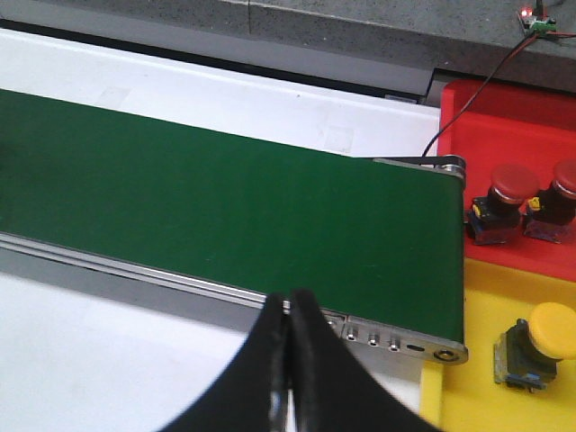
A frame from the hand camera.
The camera sees the spot at pixel column 257, row 222 at a depth of 0.34 metres.
The distance from the camera to the spot at pixel column 542, row 310 is 0.29 metres.
The depth of the spot at pixel column 365, row 384 is 0.07 metres.
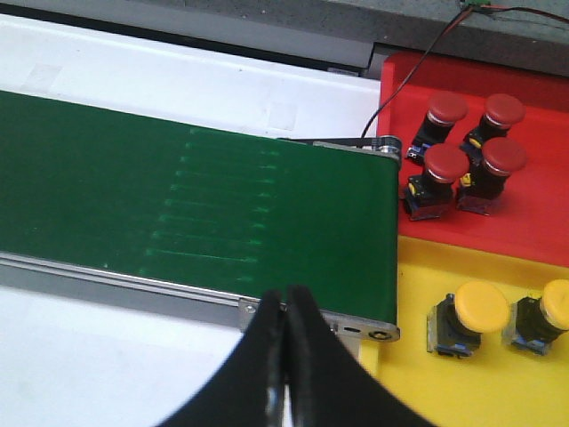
The camera sees the spot at pixel column 549, row 130 at a depth of 0.51 metres.
The distance from the camera to the spot at pixel column 476, row 84 is 0.52 metres.
The depth of the spot at pixel column 379, row 342 is 0.33 metres.
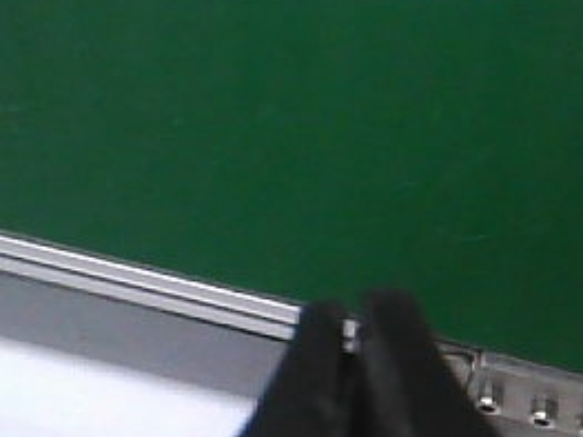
The camera sees the spot at pixel column 459, row 43 at a depth of 0.36 metres.
The distance from the camera to the spot at pixel column 457, row 371 is 0.30 metres.
The depth of the spot at pixel column 140, row 411 is 0.36 metres.
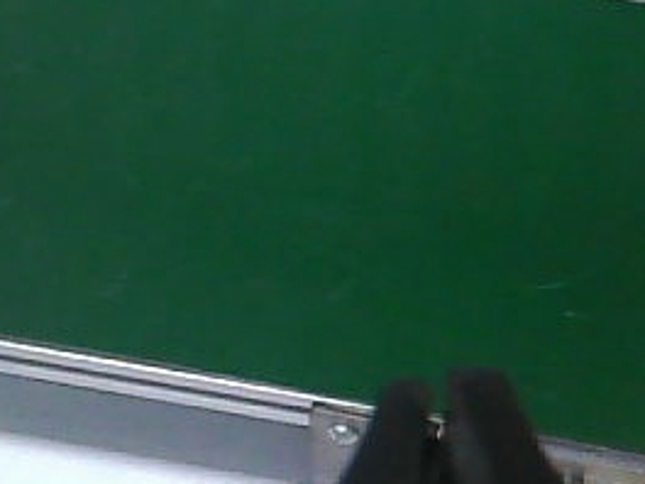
The camera sees the spot at pixel column 191, row 113 at a depth of 0.35 metres.
The distance from the camera to the spot at pixel column 8, row 355 is 0.32 metres.
The depth of the spot at pixel column 480, row 311 is 0.32 metres.
